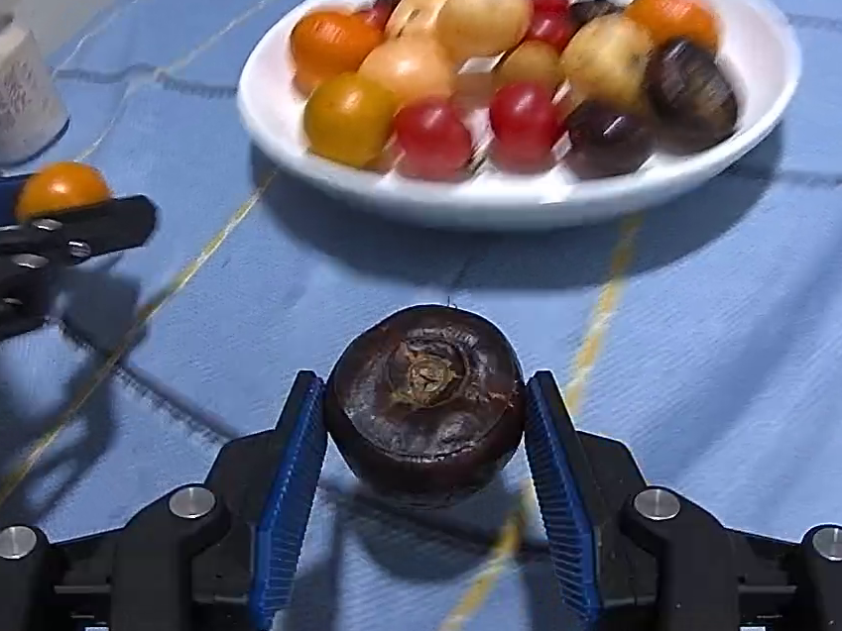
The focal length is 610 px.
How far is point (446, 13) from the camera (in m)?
0.251
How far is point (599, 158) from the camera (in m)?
0.209
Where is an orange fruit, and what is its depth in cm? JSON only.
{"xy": [668, 13], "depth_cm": 23.7}
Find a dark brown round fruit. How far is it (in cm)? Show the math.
Position in the image: (425, 392)
Opposite edges: (345, 458), (514, 353)
Size in the image = sqrt((514 - 345)^2 + (458 - 353)^2) = 199 px
Real size ≈ 4.0 cm
Distance = focal length * real size / size in the image = 610 * 4.0 / 199 = 12.3 cm
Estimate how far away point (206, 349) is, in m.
0.204
